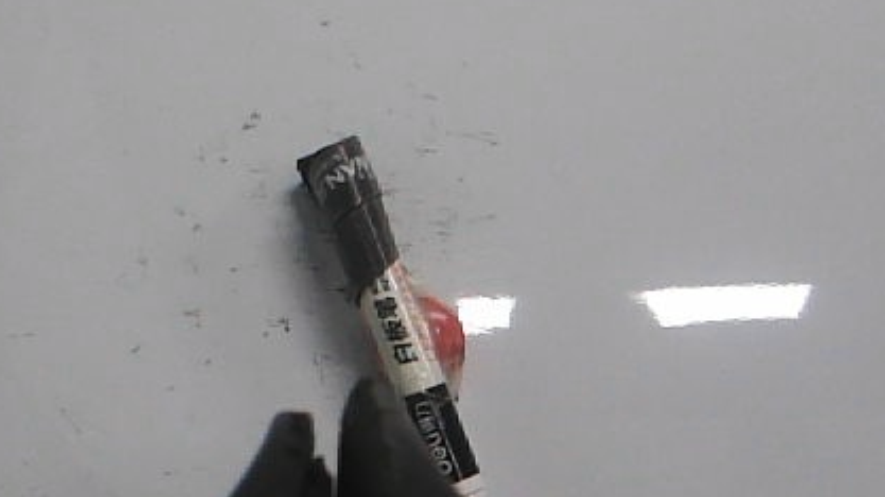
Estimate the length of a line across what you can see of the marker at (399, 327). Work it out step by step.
Physical span ≈ 1.8 cm
Opposite edges: (371, 339), (426, 316)
Span in pixels = √((426 − 371)² + (339 − 316)²) = 60 px
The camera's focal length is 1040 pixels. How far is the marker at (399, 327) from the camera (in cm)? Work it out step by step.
Depth = focal length × physical span ÷ span in pixels = 1040 × 1.8 ÷ 60 = 31.2 cm
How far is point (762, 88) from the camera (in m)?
0.340
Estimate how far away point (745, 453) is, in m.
0.325
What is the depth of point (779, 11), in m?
0.343
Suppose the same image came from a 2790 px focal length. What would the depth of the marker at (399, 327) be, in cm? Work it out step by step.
Depth = focal length × physical span ÷ span in pixels = 2790 × 1.8 ÷ 60 = 83.7 cm
